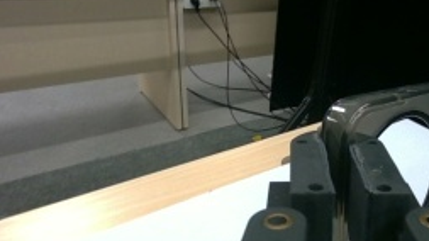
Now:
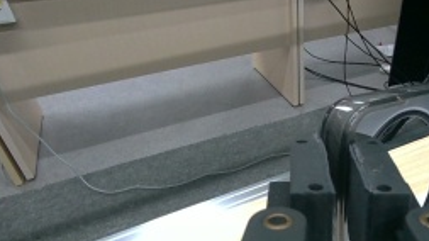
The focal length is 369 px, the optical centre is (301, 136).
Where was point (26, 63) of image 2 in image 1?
out of view
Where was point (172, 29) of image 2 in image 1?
[32, 46]
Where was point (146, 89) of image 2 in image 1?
[10, 110]
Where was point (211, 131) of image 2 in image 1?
[82, 155]
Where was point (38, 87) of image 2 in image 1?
out of view
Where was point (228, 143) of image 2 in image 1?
[100, 168]
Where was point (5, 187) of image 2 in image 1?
out of view
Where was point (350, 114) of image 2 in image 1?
moved
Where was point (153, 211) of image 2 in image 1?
out of view
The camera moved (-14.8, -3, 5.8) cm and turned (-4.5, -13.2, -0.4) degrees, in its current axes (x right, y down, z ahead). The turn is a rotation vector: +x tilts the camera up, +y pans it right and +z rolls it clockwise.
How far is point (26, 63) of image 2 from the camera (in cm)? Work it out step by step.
Match in image 1: out of view, so can't triangulate
Depth by eye ≈ 125.6 cm
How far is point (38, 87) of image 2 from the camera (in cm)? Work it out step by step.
Match in image 1: out of view, so can't triangulate
Depth by eye ≈ 131.9 cm
